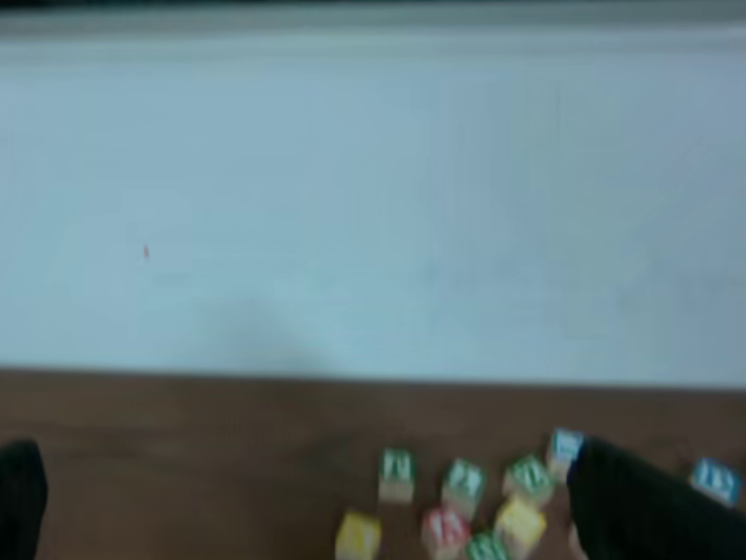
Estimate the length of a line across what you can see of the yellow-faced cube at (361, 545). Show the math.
True size: about 3.3 cm
Endpoints: (337, 540), (378, 549)
Apparent size = sqrt((378 - 337)^2 + (549 - 540)^2) = 42 px
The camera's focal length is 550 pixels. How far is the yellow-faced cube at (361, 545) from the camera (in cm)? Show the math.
Depth = focal length * true size / apparent size = 550 * 3.3 / 42 = 43.2 cm
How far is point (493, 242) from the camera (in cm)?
50.2
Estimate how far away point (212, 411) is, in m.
0.587
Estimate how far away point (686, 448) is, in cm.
53.0
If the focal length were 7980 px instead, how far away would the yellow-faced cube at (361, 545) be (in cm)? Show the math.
Depth = focal length * true size / apparent size = 7980 * 3.3 / 42 = 627.0 cm
